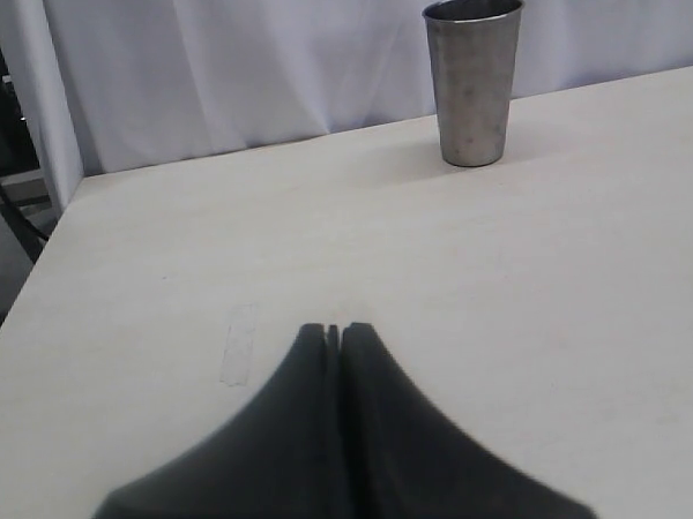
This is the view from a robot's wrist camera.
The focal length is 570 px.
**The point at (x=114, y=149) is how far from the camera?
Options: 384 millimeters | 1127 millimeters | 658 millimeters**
658 millimeters

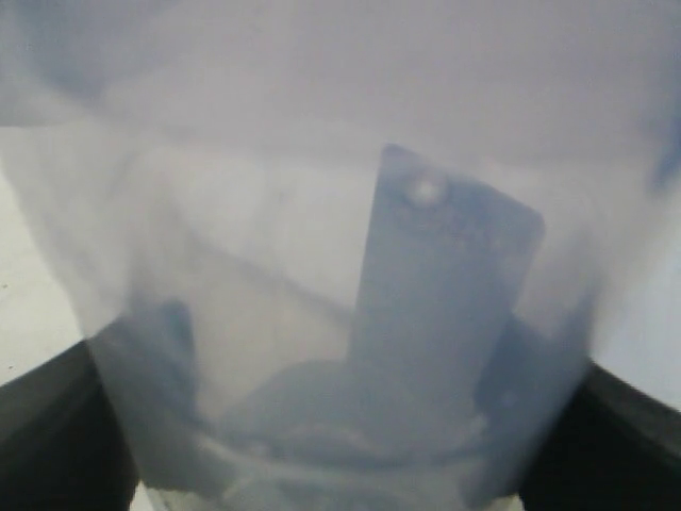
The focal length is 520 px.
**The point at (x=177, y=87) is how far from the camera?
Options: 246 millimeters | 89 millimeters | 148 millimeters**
246 millimeters

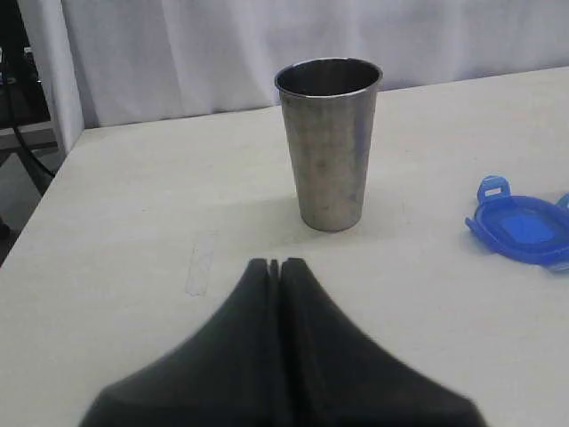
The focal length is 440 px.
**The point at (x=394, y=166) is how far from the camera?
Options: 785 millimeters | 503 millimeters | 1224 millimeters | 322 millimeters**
503 millimeters

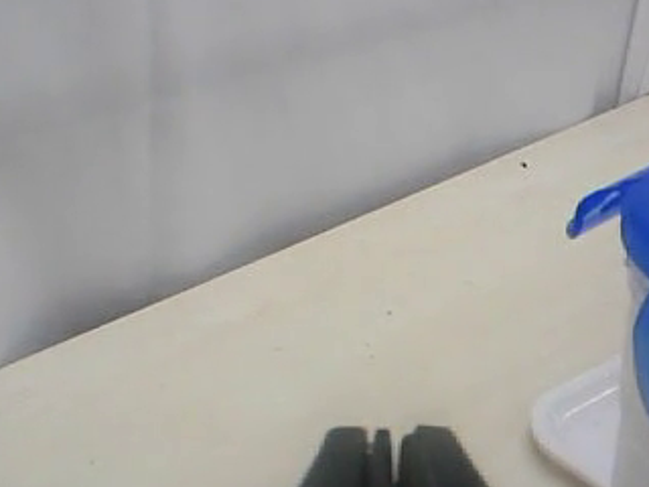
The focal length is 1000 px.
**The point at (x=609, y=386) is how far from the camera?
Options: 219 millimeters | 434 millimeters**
434 millimeters

